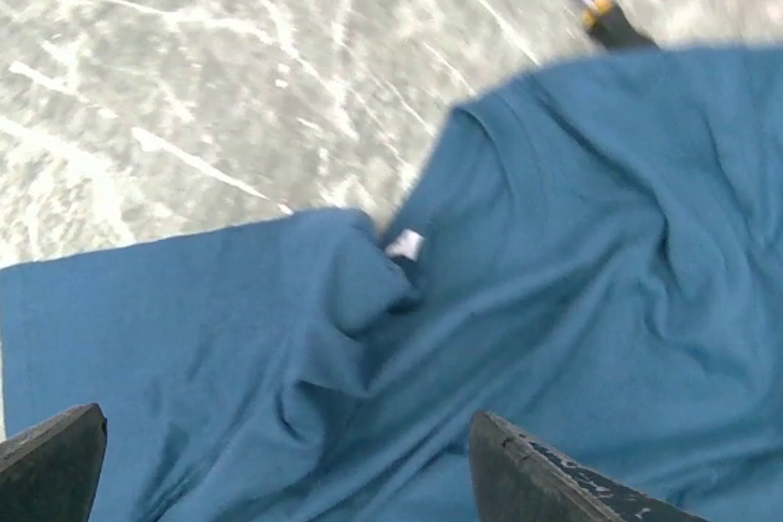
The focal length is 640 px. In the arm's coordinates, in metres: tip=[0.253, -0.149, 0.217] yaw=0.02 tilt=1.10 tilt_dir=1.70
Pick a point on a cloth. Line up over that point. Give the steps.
Cloth: at (629, 290)
Where the gripper would land: (369, 454)
Error right in the image ≈ 0.133 m
Error up in the image ≈ 0.082 m
Image right, in the arm's axes = (cos(yaw), sin(yaw)) = (cos(0.02), sin(0.02)) = (1.000, 0.020)
Image up, in the arm's axes = (-sin(yaw), cos(yaw)) = (-0.020, 1.000)
Move = error right × image right + error up × image up = 0.133 × (1.000, 0.020) + 0.082 × (-0.020, 1.000) = (0.131, 0.085) m
New position = tip + move = (0.253, -0.149) + (0.131, 0.085) = (0.384, -0.064) m
Distance to move = √(0.131² + 0.085²) = 0.156 m
Lined up to begin with (within 0.02 m)? 0.156 ≥ 0.02, so no
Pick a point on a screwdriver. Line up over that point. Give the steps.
Screwdriver: at (607, 25)
Where the gripper would land: (369, 454)
Error right in the image ≈ 0.135 m
Error up in the image ≈ 0.235 m
Image right, in the arm's axes = (cos(yaw), sin(yaw)) = (cos(0.02), sin(0.02)) = (1.000, 0.020)
Image up, in the arm's axes = (-sin(yaw), cos(yaw)) = (-0.020, 1.000)
Move = error right × image right + error up × image up = 0.135 × (1.000, 0.020) + 0.235 × (-0.020, 1.000) = (0.130, 0.238) m
New position = tip + move = (0.253, -0.149) + (0.130, 0.238) = (0.383, 0.089) m
Distance to move = √(0.130² + 0.238²) = 0.271 m
Lined up to begin with (within 0.02 m)? 0.271 ≥ 0.02, so no
